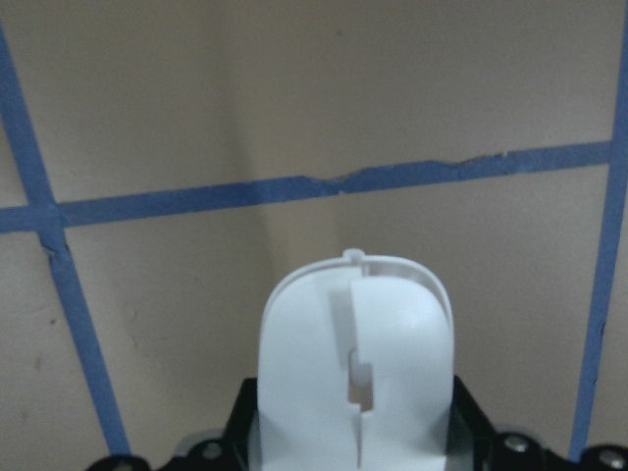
Input: Tell me how far into the scene pixel (160, 381) sits, measured from the camera. Give it in cm. No need to be exact. Tell me briefly.
Output: Roughly 21 centimeters from the viewpoint.
Input: Estimate the distance that separates pixel (160, 381) and pixel (379, 265). Give it in cm. No need to be exact. Tell me briefly.
Output: approx 13 centimeters
Input: Where along the depth axis is pixel (360, 361), counting from the camera in cm? No need to be exact. Answer in a sentence.
Output: The camera is 13 centimeters from pixel (360, 361).
